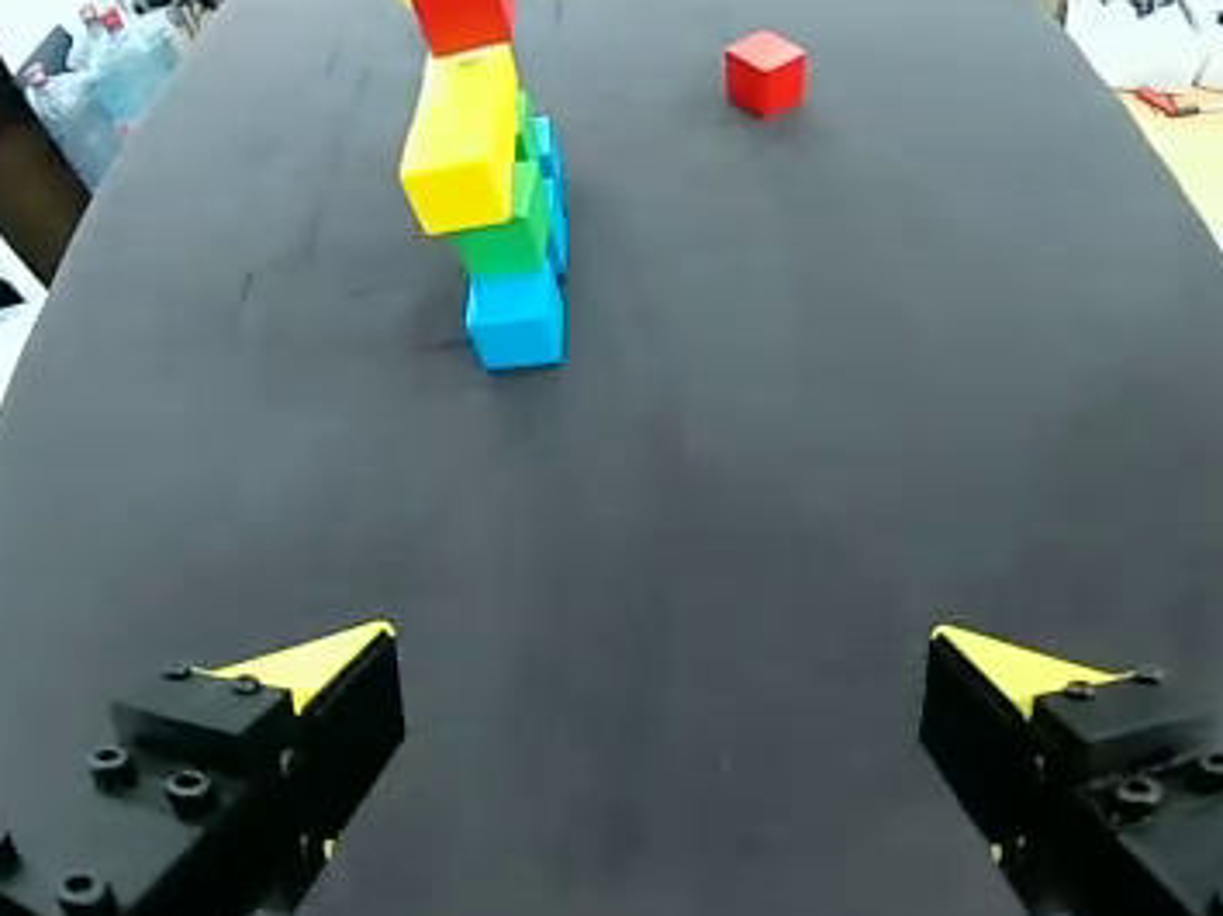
Side to side, the width of the end blue cube at (513,312) is about 3.5 centimetres.
Of the yellow cube at (461,146) and the end blue cube at (513,312), the more remote from the camera is the end blue cube.
